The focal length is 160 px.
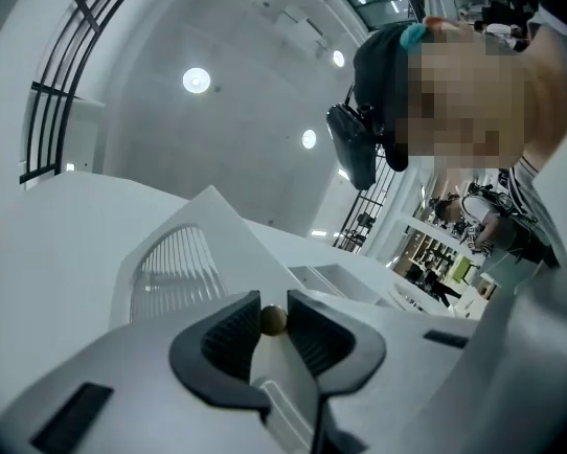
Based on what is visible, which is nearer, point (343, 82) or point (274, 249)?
point (274, 249)

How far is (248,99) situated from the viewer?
317.7cm

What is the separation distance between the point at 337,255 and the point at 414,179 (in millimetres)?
3496

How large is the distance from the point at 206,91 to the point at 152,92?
3.973 feet

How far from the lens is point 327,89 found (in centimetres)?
390.3

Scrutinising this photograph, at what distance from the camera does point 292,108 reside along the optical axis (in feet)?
12.538

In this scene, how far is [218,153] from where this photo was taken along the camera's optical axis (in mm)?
3644

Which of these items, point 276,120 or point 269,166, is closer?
point 276,120

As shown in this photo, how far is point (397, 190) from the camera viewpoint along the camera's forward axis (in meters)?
3.688

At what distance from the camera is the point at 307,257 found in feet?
4.774

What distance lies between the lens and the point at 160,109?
230.2cm

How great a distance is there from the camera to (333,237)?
7.059 metres

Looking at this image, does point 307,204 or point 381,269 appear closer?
point 381,269

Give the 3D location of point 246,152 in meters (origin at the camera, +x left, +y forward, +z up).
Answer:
(1.018, 4.006, 2.072)

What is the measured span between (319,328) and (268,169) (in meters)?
4.963

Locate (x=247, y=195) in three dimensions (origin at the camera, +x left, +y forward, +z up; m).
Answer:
(1.142, 4.840, 1.011)

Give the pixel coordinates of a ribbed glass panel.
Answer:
(176, 264)

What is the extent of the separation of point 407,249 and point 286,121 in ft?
20.797
